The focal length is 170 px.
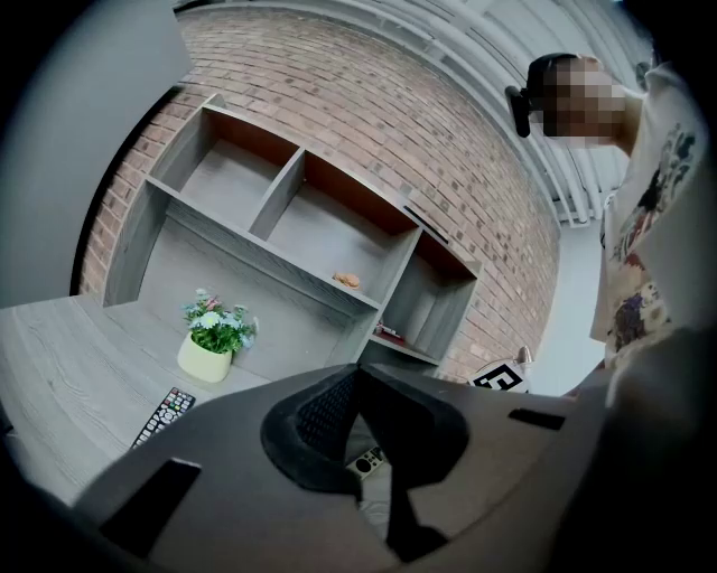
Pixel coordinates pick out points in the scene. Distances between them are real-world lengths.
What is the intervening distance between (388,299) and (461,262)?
238 millimetres

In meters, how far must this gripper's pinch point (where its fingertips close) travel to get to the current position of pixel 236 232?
0.306

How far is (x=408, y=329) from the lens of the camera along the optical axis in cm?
53.2

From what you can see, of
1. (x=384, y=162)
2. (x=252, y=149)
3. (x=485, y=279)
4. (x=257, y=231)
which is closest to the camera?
(x=257, y=231)

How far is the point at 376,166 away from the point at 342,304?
0.447m

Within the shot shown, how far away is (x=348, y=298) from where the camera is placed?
0.416 m

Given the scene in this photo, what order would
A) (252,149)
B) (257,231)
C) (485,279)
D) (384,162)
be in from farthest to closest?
1. (485,279)
2. (384,162)
3. (252,149)
4. (257,231)

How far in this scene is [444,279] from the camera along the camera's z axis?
1.826ft

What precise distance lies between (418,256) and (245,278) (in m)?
0.504

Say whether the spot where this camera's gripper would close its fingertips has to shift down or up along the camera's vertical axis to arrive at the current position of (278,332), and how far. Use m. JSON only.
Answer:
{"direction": "down", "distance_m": 0.079}

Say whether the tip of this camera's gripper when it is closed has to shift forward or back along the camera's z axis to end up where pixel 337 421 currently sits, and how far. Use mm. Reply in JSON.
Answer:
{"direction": "back", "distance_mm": 32}

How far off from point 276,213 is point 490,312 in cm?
92.0

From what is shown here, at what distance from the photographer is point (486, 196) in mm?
625

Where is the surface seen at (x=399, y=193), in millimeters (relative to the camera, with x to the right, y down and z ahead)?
(137, -295, 501)

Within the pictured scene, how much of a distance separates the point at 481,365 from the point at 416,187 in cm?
86.8

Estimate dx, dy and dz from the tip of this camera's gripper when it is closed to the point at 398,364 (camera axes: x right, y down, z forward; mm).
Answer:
(131, 218, 419)

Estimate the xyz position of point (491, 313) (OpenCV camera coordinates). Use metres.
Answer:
(0.635, 0.143, 0.672)

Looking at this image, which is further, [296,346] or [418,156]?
[418,156]

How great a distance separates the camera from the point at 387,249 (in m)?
0.479

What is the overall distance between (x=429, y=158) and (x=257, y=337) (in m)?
0.837

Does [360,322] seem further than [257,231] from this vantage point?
Yes

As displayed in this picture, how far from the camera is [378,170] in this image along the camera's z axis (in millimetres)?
477

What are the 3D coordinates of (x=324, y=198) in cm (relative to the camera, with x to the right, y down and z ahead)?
(-8.9, -23.3, 42.8)

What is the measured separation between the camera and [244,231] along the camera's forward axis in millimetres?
263

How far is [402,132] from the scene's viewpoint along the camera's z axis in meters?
0.492

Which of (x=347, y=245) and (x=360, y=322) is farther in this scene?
(x=347, y=245)

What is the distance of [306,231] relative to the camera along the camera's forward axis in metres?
0.423
